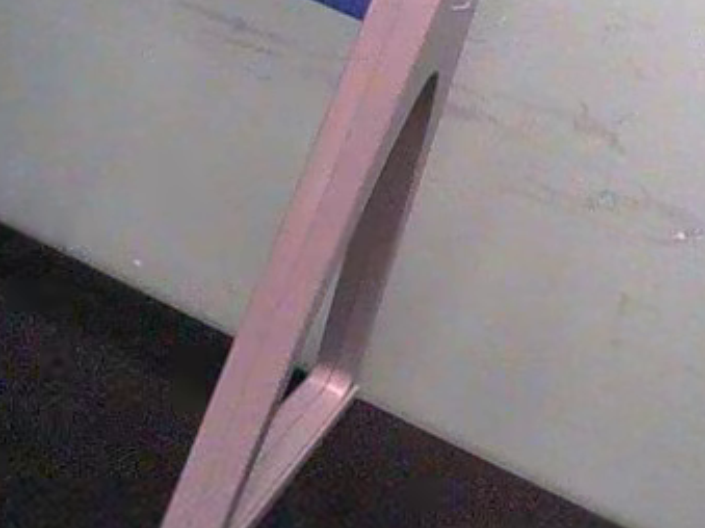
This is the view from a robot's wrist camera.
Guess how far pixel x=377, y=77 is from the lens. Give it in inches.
roughly 10.2 in
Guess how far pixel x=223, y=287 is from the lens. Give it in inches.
roughly 18.5 in
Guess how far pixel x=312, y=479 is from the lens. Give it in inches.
roughly 14.6 in
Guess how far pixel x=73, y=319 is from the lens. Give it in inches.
roughly 17.0 in
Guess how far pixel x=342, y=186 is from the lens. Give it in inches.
roughly 10.5 in
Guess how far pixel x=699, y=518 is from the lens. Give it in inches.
roughly 16.0 in
